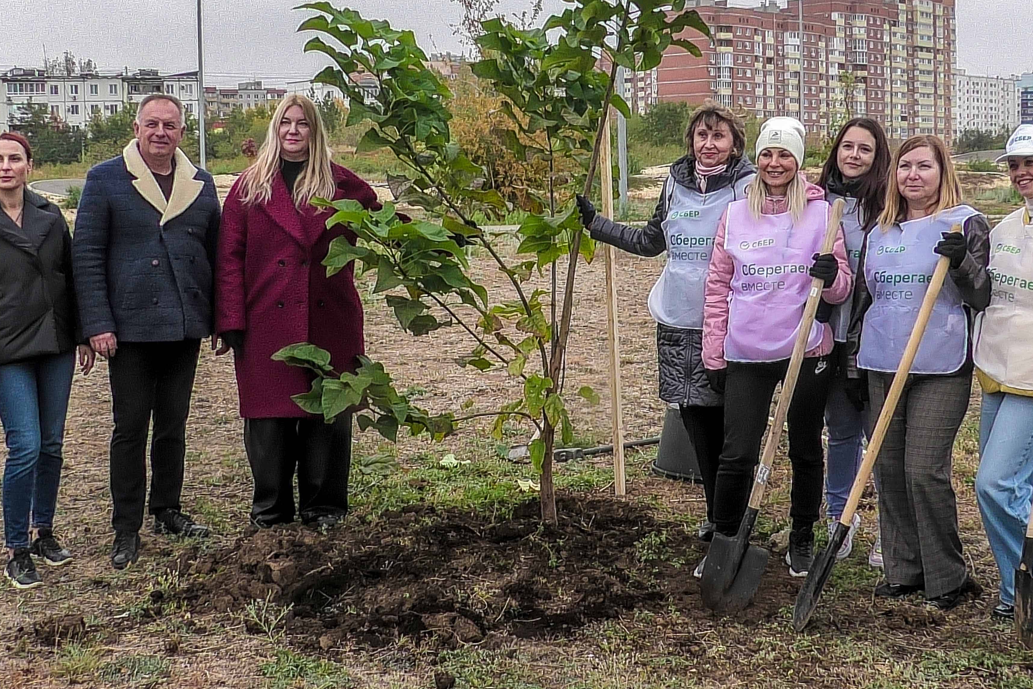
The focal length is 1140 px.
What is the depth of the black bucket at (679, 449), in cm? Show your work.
Edges: (675, 408), (675, 479)
Physical size ≈ 35.8 cm
Size in pixels = 479 - 408 = 71 px
Depth = focal length × physical size / size in pixels = 1140 × 35.8 / 71 = 574.8 cm
